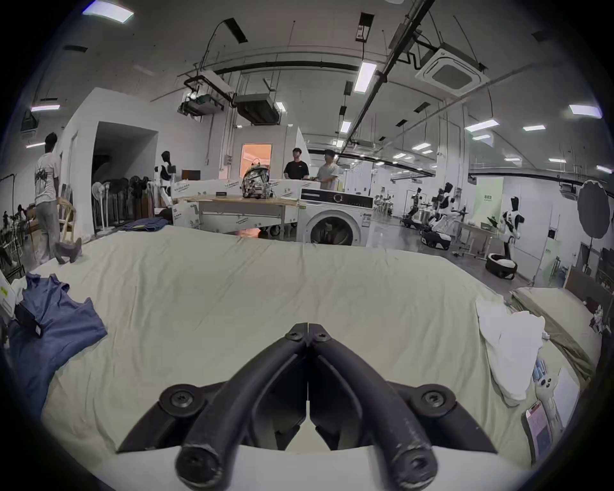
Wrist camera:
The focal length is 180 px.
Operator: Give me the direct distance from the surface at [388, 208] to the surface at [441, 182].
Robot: They're about 8.0 feet apart.
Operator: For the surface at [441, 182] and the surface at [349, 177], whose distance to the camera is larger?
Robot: The farther one is the surface at [349, 177].
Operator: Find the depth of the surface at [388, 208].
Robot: About 22.4 feet.
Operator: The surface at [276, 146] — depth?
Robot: It's roughly 18.5 feet from the lens.
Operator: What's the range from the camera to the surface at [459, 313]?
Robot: Approximately 1.2 feet.
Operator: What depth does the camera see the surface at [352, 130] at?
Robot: Roughly 20.4 feet.
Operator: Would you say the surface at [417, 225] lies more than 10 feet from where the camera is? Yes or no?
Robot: Yes
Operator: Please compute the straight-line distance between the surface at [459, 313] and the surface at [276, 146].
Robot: approx 21.5 feet
